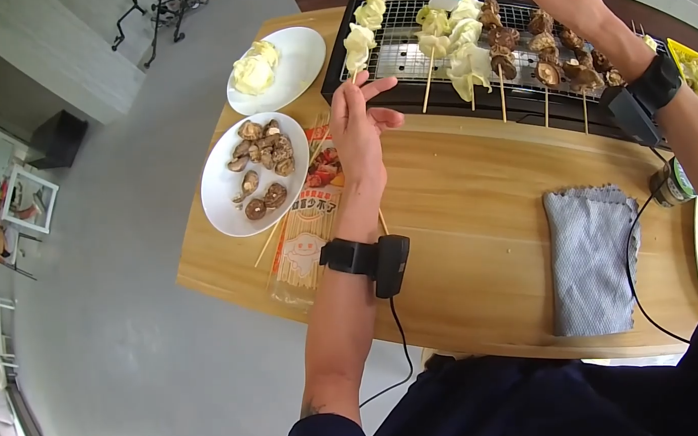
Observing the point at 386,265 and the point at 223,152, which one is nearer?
the point at 386,265

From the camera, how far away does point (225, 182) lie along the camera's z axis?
492 millimetres

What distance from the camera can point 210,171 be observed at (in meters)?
0.490

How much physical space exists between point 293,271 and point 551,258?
342mm

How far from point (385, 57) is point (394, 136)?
0.199m

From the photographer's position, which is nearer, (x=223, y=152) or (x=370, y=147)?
(x=370, y=147)

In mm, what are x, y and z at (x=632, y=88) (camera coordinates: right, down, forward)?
(253, -121, 175)

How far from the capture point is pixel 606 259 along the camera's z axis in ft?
0.984

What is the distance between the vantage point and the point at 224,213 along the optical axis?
47.9 centimetres

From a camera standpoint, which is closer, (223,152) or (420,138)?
(420,138)

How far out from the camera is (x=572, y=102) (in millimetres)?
320

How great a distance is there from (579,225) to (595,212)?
3.5 centimetres

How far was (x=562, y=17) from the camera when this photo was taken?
174 millimetres

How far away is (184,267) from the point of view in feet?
1.646

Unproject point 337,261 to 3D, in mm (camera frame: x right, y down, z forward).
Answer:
(-13, 48, 343)

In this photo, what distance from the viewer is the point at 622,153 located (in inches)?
12.71

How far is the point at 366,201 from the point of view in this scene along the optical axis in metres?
0.345

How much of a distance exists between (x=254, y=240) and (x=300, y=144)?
0.525 ft

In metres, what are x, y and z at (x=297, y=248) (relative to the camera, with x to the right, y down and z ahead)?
(-0.071, 0.041, 0.423)

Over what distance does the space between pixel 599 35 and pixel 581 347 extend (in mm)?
343

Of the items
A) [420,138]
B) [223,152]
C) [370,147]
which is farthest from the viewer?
[223,152]

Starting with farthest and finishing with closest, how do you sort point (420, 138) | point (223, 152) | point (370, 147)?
1. point (223, 152)
2. point (420, 138)
3. point (370, 147)

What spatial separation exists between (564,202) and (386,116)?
0.259 meters
